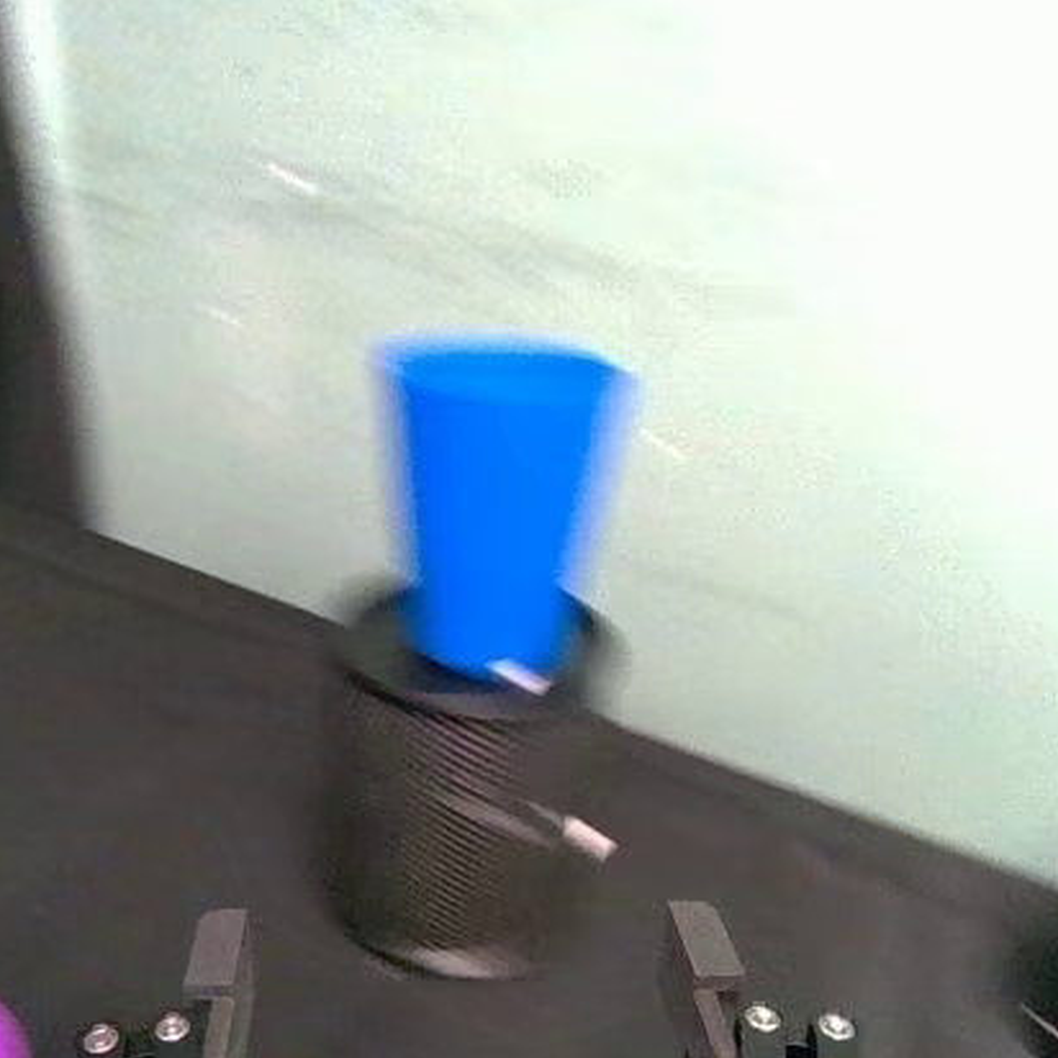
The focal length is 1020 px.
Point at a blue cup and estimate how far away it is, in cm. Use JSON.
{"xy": [507, 417], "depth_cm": 24.0}
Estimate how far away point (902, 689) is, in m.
0.62
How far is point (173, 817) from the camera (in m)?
0.37
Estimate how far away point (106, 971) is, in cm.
30.4
